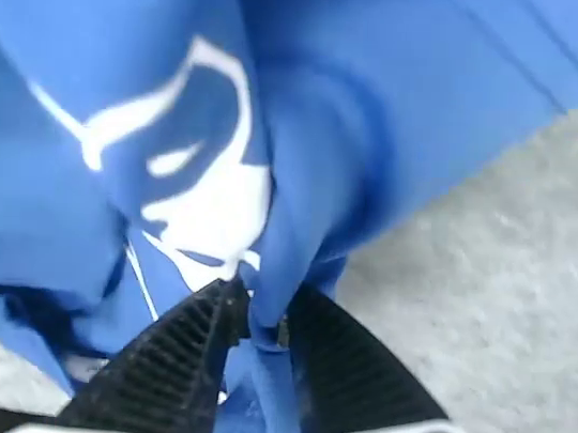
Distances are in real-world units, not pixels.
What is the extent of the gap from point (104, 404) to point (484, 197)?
10.8cm

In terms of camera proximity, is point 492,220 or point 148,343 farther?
point 492,220

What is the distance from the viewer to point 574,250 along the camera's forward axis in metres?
0.15

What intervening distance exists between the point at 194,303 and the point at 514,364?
0.14 metres

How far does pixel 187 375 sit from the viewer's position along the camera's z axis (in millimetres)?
93

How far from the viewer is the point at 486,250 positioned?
0.15 metres

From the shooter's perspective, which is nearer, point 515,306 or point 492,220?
point 492,220

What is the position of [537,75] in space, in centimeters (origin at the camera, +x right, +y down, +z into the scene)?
(5.3, -3.0, 10.5)

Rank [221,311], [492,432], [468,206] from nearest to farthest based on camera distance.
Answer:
[221,311]
[468,206]
[492,432]

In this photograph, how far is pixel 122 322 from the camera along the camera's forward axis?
0.18 metres

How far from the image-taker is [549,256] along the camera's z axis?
15.0 centimetres

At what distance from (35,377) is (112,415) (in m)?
0.17

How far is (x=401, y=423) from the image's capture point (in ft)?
0.27

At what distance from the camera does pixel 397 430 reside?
78 millimetres

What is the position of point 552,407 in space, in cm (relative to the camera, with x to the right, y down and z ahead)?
(11.5, 8.4, 21.1)

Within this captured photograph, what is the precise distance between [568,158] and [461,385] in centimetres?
11.7

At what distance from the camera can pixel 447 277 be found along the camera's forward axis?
16.1cm

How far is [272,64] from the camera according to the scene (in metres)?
0.11

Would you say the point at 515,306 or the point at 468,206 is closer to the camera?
the point at 468,206

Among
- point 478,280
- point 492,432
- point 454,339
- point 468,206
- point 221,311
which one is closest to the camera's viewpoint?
point 221,311

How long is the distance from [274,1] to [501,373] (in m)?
0.17

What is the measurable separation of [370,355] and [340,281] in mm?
68

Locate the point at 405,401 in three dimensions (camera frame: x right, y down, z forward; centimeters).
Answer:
(2.1, 3.3, 8.7)
